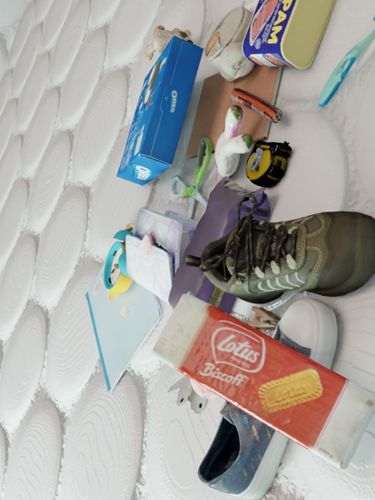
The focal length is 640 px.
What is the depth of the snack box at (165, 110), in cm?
106.4
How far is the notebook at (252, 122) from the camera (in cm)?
96.9
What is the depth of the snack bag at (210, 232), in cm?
84.6
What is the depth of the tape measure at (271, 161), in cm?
83.0
